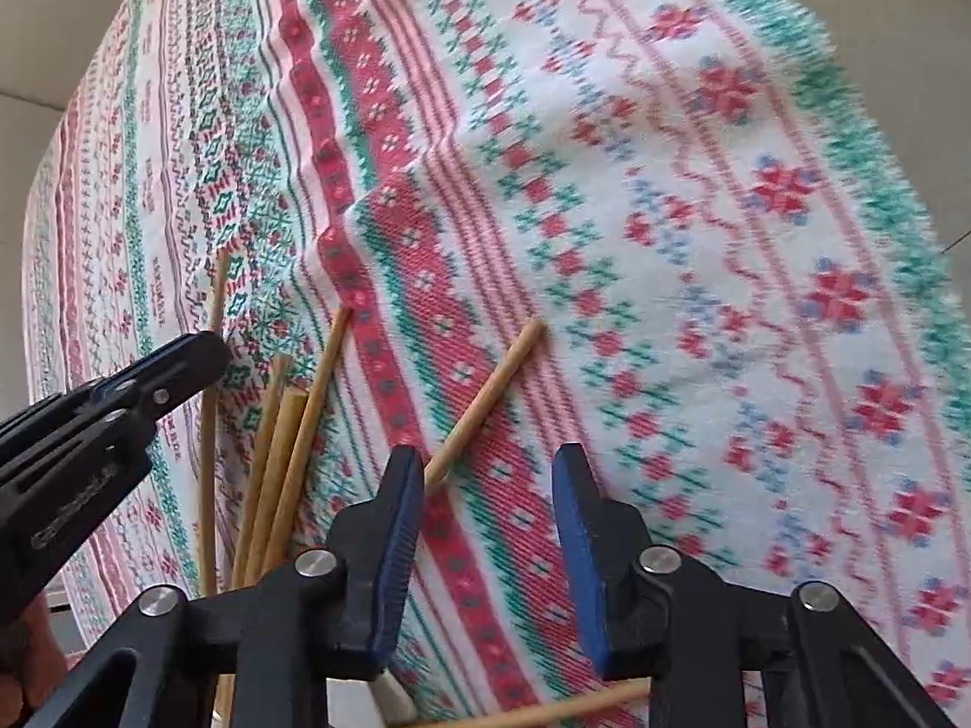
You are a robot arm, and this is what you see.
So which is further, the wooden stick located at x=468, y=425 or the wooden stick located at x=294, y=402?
the wooden stick located at x=294, y=402
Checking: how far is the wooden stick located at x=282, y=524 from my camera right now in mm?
180 millimetres
